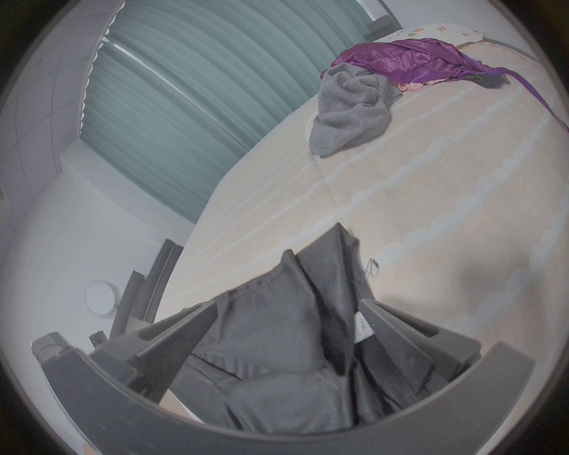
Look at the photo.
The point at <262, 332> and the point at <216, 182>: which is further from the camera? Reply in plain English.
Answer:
The point at <216, 182> is further.
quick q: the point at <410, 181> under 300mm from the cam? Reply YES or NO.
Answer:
YES
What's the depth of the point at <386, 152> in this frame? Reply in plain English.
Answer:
Roughly 174mm.
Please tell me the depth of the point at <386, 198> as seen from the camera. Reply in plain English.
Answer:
The depth is 145mm.
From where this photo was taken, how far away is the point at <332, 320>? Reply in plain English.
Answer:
Estimated at 111mm.
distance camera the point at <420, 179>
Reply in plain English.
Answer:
It's 124mm away.
